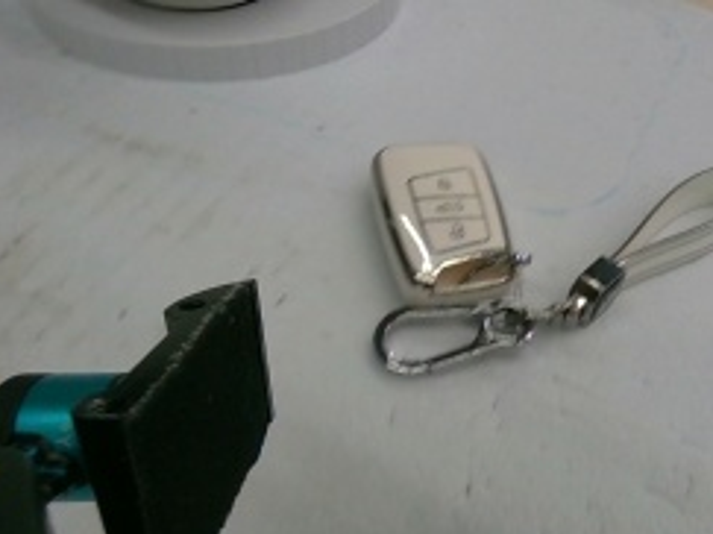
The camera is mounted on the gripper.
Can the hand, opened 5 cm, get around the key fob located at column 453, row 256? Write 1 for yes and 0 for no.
1

